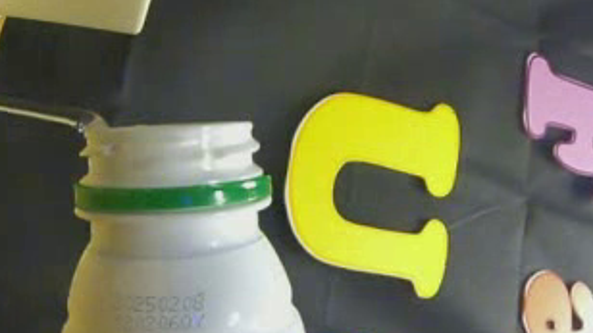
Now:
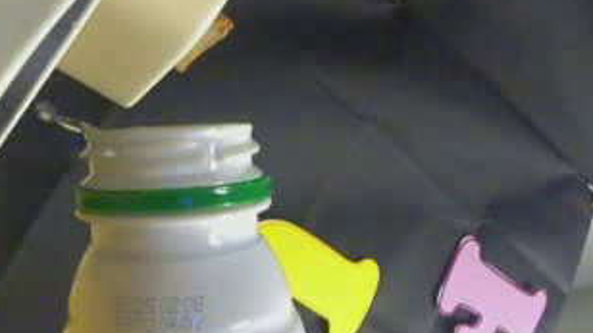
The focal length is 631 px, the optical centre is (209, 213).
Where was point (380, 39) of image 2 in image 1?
out of view
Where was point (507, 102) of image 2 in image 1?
out of view
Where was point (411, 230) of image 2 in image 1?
[472, 64]
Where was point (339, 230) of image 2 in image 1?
[400, 84]
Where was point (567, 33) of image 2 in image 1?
out of view
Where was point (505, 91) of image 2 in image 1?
out of view
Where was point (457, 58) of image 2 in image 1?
out of view
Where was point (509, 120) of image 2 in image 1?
out of view
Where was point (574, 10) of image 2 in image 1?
out of view
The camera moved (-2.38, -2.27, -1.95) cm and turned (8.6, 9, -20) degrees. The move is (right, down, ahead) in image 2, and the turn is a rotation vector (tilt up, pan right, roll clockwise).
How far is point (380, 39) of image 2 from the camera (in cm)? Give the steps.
Match in image 1: out of view, so can't triangulate
Estimated depth ≈ 116.2 cm
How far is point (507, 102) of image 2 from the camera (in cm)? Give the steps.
Match in image 1: out of view, so can't triangulate
Estimated depth ≈ 132.7 cm
